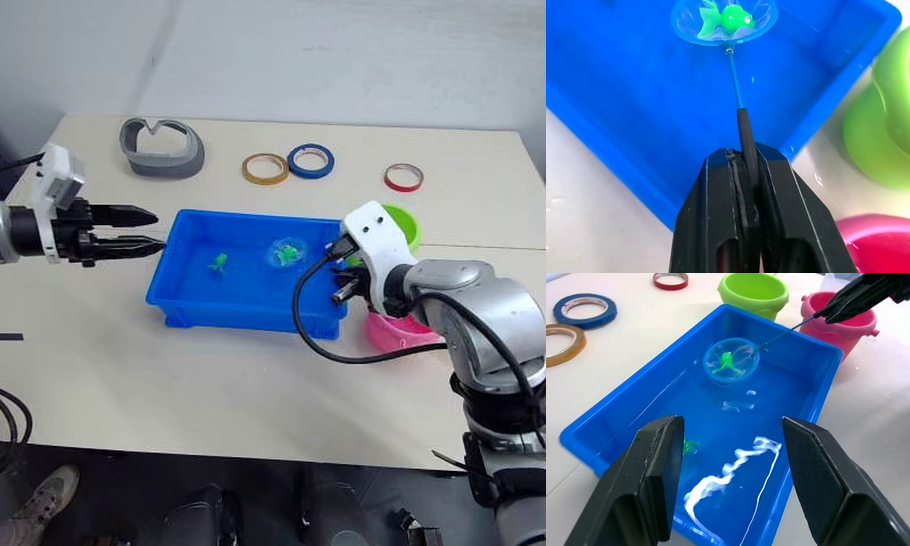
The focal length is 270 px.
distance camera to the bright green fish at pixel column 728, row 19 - 17 cm
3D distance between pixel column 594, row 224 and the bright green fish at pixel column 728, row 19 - 17 cm
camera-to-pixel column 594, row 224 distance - 19 cm
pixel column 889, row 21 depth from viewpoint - 17 cm
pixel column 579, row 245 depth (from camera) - 19 cm
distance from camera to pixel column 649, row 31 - 22 cm
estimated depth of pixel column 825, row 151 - 22 cm
